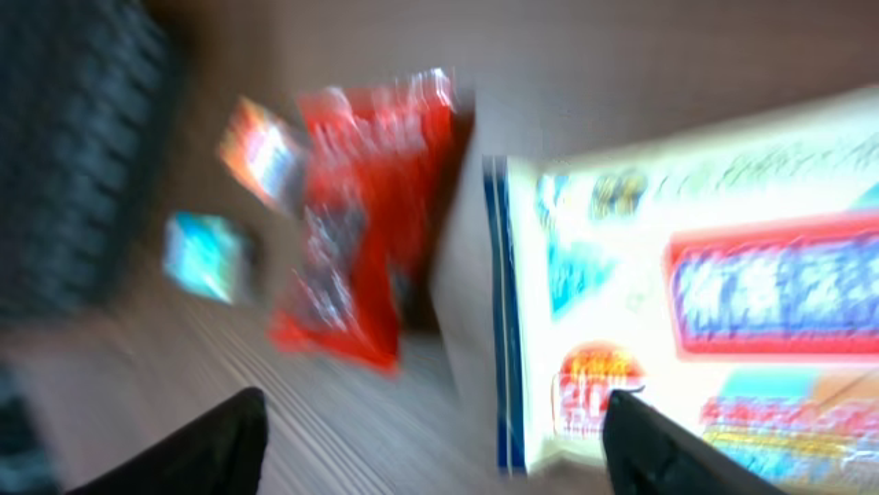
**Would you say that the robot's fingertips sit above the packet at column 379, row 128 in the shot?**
no

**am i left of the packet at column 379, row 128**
no

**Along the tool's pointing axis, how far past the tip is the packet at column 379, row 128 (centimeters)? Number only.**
20.0

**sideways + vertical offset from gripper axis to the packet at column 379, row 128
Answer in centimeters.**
left: 3.4, then up: 2.4

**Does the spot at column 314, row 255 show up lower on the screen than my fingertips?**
no

